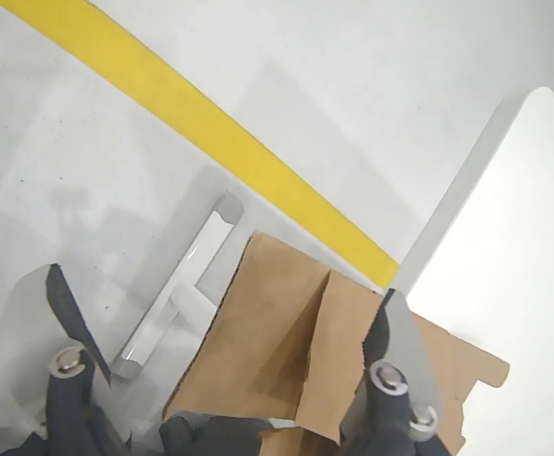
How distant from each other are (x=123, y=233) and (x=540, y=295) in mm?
669

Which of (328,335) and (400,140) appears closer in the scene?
(328,335)

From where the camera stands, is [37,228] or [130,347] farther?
[130,347]

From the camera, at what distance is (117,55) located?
643mm

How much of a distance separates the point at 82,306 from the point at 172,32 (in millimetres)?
595

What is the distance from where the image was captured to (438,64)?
3.565 feet

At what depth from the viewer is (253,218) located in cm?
82.4

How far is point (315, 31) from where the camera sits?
2.810 ft

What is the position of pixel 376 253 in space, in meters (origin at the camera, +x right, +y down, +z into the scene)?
(0.306, 0.081, 1.054)

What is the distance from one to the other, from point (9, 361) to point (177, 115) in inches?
28.00

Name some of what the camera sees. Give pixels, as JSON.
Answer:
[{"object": "flat carton", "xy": [267, 339]}]

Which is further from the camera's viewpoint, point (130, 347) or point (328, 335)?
point (130, 347)

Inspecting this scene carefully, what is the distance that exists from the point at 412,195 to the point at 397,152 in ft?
0.503

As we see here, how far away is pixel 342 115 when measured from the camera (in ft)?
3.037

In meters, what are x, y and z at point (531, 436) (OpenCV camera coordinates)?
(0.287, 0.229, 0.348)

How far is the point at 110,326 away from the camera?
2.183 ft

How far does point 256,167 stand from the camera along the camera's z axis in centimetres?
81.5

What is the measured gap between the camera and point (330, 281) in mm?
172
